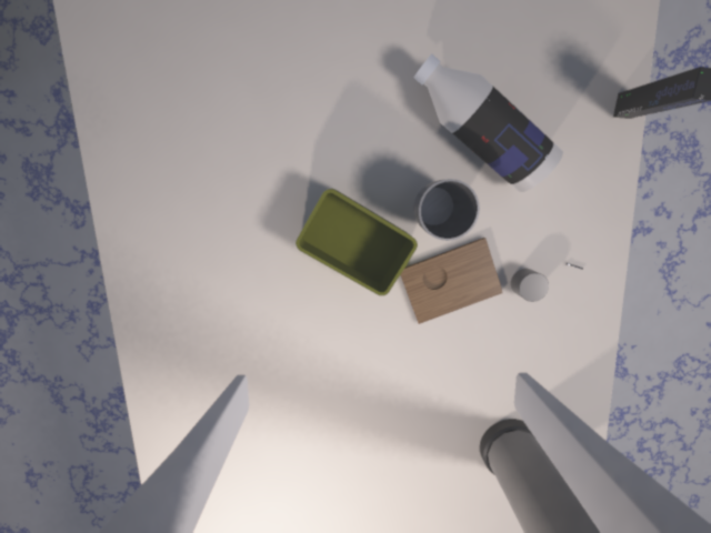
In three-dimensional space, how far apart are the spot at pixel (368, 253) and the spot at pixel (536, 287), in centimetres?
22.0
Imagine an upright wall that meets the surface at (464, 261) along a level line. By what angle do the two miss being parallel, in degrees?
90
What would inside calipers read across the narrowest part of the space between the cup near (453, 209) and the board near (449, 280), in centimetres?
3.5
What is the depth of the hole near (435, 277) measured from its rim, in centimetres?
0.4
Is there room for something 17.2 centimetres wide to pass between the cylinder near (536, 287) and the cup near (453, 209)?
no
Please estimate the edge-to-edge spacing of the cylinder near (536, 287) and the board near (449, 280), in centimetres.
1.5
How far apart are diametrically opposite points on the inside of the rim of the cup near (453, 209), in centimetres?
6.3
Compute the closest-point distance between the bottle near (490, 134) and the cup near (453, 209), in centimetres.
4.2
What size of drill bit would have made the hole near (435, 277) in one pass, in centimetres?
3.3
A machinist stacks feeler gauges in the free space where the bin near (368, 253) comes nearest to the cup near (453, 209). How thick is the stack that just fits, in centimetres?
1.4
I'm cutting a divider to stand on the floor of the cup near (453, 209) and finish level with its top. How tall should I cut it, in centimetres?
6.8
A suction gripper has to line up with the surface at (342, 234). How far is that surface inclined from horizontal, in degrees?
0
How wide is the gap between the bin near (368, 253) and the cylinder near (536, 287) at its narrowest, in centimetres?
14.9
